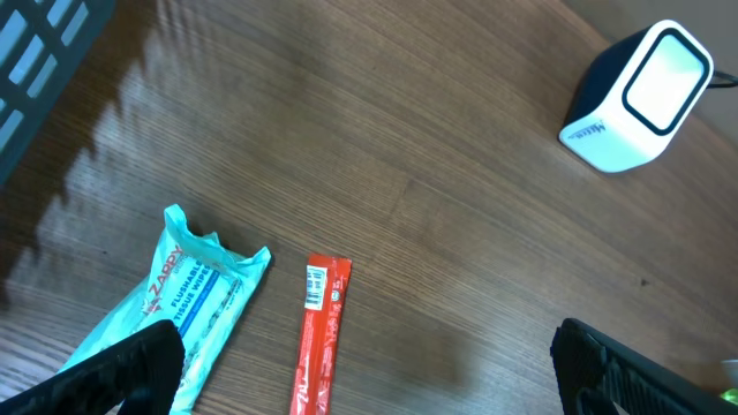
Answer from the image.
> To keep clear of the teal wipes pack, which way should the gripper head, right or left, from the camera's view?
right
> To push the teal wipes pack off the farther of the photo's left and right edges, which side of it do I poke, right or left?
left
